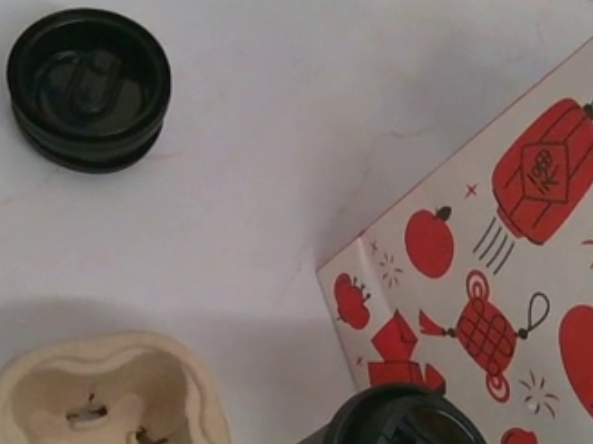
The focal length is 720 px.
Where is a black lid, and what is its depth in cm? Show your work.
Location: (87, 71)
Endpoints: (88, 9), (88, 171)
Size in the image = 171 − 9 = 162 px
True size ≈ 9.2 cm
Distance from the camera = focal length × true size ÷ size in the image = 720 × 9.2 ÷ 162 = 40.9 cm
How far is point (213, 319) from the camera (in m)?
0.426
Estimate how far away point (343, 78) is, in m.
0.548
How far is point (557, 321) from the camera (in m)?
0.306
